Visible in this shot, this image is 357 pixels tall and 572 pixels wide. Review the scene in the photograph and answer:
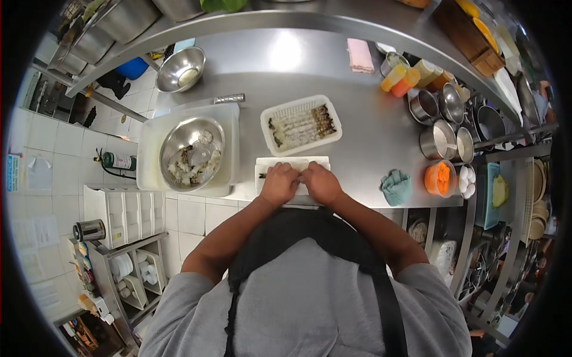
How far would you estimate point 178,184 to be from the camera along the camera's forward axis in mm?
507

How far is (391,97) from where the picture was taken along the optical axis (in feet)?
2.132

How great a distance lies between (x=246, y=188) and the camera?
0.619 m

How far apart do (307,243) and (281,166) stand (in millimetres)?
296

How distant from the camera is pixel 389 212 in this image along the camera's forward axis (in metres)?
1.324

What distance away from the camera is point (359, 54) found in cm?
59.6

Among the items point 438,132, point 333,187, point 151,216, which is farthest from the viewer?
point 151,216

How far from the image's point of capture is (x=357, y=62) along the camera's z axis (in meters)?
0.598

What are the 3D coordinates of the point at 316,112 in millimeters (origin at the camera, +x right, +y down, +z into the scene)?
(105, -203, 571)

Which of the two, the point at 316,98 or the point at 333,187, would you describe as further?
the point at 316,98

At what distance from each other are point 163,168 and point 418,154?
3.103ft

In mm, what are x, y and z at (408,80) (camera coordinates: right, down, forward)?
(452, -343, 486)

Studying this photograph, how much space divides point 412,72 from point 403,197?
1.480 ft

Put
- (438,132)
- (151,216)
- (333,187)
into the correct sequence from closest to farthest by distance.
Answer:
1. (333,187)
2. (438,132)
3. (151,216)

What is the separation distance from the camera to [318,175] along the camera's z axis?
1.596ft

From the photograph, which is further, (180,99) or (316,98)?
(180,99)

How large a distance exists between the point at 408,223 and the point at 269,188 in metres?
1.263

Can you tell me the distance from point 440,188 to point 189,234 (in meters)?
1.772

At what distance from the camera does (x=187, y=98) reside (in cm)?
62.6

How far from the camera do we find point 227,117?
1.902ft

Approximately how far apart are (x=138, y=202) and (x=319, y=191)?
132.5 centimetres

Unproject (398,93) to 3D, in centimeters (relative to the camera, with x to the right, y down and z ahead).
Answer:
(46.3, -33.0, 58.6)
